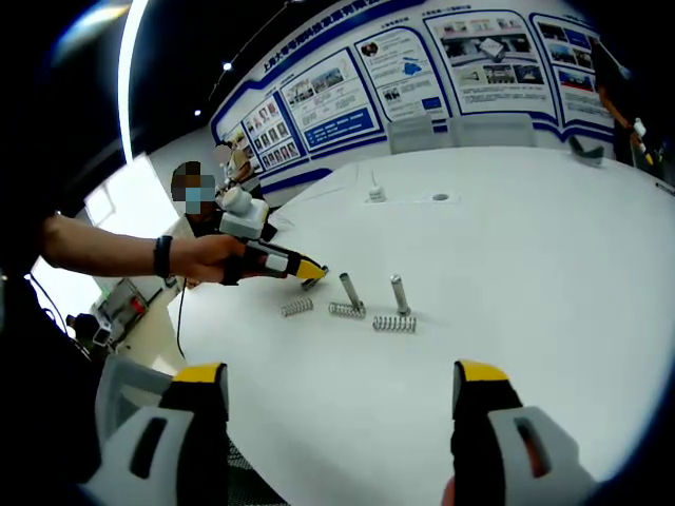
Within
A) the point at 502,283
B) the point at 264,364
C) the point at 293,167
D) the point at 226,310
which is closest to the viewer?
the point at 502,283

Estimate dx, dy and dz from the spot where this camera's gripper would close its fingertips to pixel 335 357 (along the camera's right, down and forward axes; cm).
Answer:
(-1.0, 5.3, 11.9)

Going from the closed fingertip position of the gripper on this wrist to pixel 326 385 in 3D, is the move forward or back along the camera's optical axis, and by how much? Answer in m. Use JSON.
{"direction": "forward", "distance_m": 0.091}

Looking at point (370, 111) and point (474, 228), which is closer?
point (474, 228)

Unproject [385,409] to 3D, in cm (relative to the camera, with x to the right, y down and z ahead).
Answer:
(4.2, 14.0, 17.3)

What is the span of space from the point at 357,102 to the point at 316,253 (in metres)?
2.219

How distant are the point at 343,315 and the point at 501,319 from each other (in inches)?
8.00

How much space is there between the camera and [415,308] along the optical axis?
26.1 cm

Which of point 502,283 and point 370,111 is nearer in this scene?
point 502,283

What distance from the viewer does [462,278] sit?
10.40 inches

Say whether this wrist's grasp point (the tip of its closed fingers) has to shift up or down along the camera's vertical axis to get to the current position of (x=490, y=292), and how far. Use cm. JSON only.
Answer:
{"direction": "up", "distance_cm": 2.3}

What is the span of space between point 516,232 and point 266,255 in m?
0.404

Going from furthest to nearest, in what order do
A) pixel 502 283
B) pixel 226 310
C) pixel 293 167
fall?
1. pixel 293 167
2. pixel 226 310
3. pixel 502 283

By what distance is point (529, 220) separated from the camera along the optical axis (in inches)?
11.32

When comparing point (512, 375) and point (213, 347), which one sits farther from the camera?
point (213, 347)

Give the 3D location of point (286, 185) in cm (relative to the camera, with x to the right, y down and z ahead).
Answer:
(-91.2, -126.3, 344.7)

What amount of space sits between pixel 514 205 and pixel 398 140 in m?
1.735

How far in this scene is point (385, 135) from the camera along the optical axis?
2.045 meters

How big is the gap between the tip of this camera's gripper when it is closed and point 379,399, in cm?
9.9

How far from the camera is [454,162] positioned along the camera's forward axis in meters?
0.653

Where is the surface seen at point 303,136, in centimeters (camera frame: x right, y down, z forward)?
(-51.1, -167.1, 260.7)

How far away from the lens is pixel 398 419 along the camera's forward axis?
160 millimetres

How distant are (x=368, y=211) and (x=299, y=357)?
397mm

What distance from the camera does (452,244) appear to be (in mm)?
327

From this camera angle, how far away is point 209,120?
11.048 ft

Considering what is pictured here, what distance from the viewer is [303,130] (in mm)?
2527

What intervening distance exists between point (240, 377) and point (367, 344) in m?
0.186
